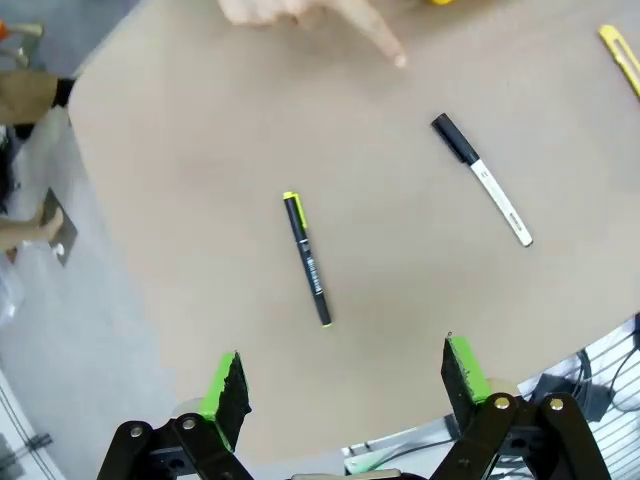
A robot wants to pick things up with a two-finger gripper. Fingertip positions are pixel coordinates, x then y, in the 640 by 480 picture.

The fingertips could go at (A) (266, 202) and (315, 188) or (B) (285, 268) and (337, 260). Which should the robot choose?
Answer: B

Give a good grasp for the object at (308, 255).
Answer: [[294, 262], [324, 255]]

